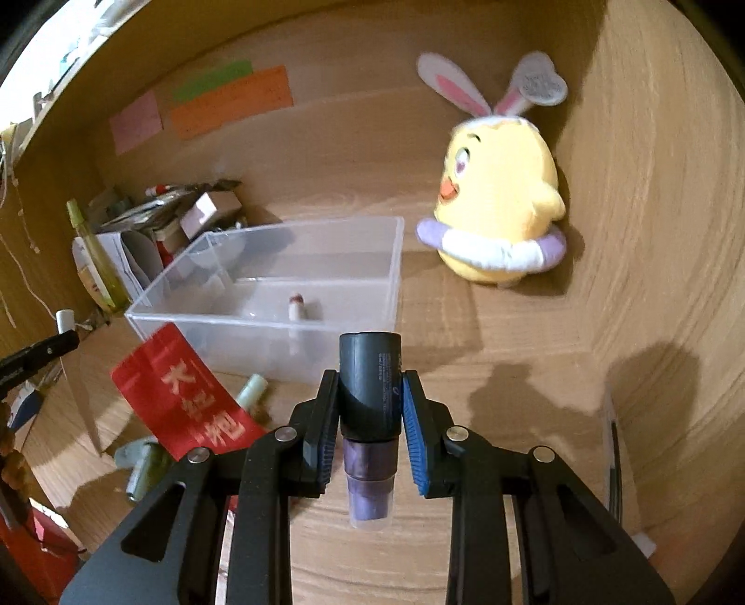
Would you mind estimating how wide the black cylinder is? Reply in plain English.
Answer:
The width of the black cylinder is 0.9 in.
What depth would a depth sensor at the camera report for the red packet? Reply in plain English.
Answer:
The image puts the red packet at a depth of 5.1 in.
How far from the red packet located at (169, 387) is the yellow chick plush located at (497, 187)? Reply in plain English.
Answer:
Measured point to point, the yellow chick plush located at (497, 187) and the red packet located at (169, 387) are 11.0 in apart.
